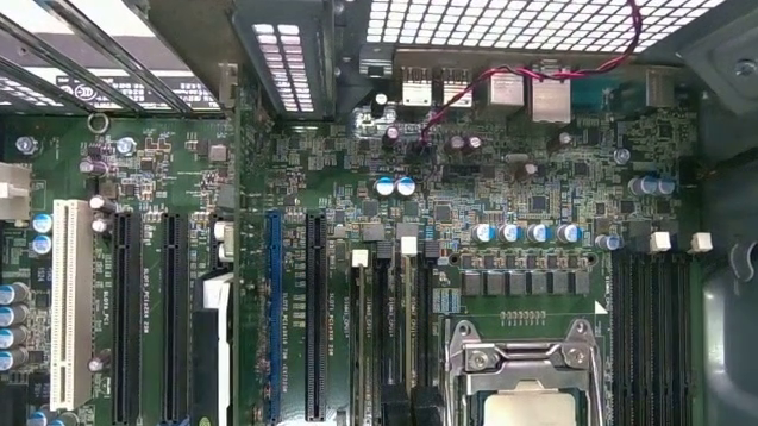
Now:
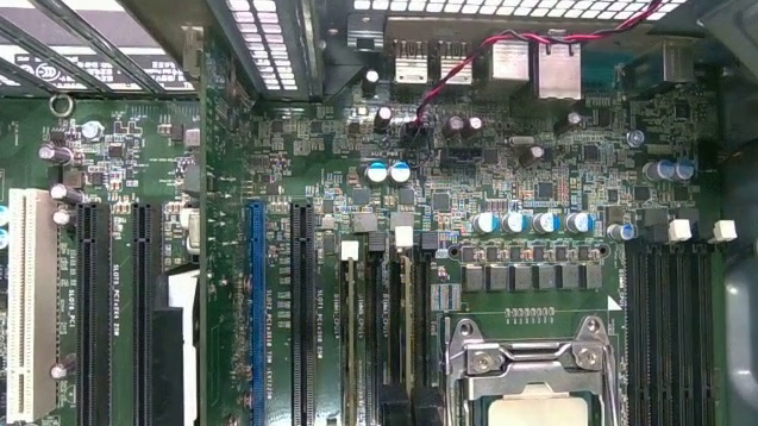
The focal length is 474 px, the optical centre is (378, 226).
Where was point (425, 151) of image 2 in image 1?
[428, 167]
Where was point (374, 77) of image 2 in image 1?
[382, 100]
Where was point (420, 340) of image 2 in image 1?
[423, 340]
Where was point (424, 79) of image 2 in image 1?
[428, 102]
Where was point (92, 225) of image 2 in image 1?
[126, 233]
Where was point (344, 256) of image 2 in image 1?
[355, 263]
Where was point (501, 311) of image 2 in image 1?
[497, 313]
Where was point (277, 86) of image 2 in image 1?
[295, 108]
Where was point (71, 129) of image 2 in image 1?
[107, 144]
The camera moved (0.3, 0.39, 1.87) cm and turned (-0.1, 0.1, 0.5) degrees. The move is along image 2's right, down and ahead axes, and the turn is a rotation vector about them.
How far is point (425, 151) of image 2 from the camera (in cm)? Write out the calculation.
In image 1: (428, 167)
Lens distortion: small
Without the rotation = (428, 167) rotated by (0.1, -0.1, -0.5) degrees = (427, 166)
Shift in y = 166 - 151 = 15 px
Pixels from centre = 166 - 226 = -60 px
Depth = (focal length × move down - pixels from centre × move ahead) / shift = (474 × 0.39 - (-60) × 1.87) / 15 = (184.86 - (-112.2)) / 15 = 297.06 / 15 = 19.8 cm
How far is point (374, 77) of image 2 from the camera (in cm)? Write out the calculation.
In image 1: (382, 100)
Lens distortion: small
Without the rotation = (382, 100) rotated by (0.1, -0.1, -0.5) degrees = (380, 99)
Shift in y = 99 - 77 = 22 px
Pixels from centre = 99 - 226 = -127 px
Depth = (focal length × move down - pixels from centre × move ahead) / shift = (474 × 0.39 - (-127) × 1.87) / 22 = (184.86 - (-237.49)) / 22 = 422.35 / 22 = 19.2 cm
